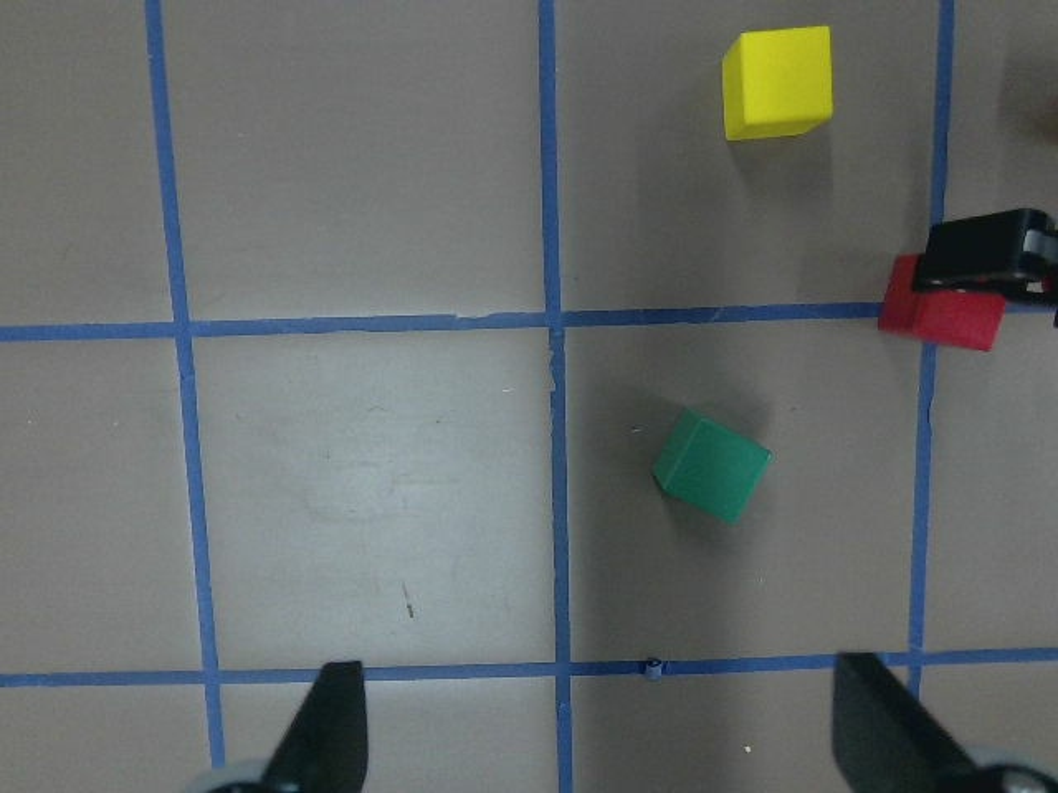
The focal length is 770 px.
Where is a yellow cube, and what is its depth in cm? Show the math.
Location: (777, 70)
Endpoints: (722, 86), (830, 80)
Span in the image = √((830 − 722)² + (86 − 80)²) = 108 px
Physical span ≈ 6.0 cm
Depth = focal length × physical span ÷ span in the image = 770 × 6.0 ÷ 108 = 42.8 cm
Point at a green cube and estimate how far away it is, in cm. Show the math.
Location: (711, 466)
Endpoints: (666, 444), (753, 489)
Span in the image = √((753 − 666)² + (489 − 444)²) = 98 px
Physical span ≈ 5.7 cm
Depth = focal length × physical span ÷ span in the image = 770 × 5.7 ÷ 98 = 44.8 cm
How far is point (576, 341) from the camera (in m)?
0.492
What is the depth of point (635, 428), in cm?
50.0
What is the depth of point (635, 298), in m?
0.488
